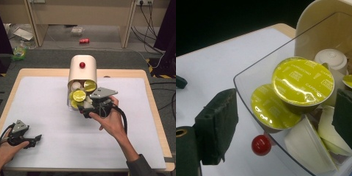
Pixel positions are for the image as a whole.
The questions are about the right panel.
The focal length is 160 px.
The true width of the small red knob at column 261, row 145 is 1.5 centimetres.
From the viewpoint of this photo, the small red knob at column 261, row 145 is 13.1 centimetres away.
